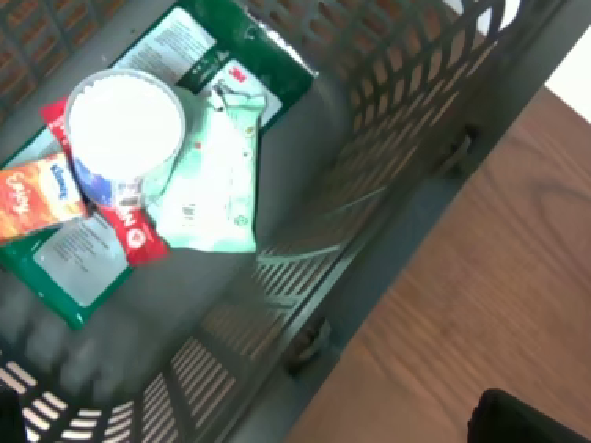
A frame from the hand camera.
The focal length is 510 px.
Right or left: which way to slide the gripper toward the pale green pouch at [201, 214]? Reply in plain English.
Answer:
Left!
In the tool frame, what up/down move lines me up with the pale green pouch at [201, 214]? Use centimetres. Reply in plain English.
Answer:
Go 9.7 cm down.
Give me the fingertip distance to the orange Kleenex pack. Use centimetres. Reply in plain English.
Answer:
That's about 33.7 cm.
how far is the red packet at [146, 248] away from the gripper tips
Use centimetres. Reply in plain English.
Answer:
The gap is 32.6 cm.
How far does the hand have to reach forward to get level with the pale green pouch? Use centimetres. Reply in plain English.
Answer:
Roughly 31.3 cm ahead of the tips.
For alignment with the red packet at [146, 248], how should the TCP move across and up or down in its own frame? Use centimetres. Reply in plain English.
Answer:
The gripper should go 7.7 cm left and 11.8 cm down.
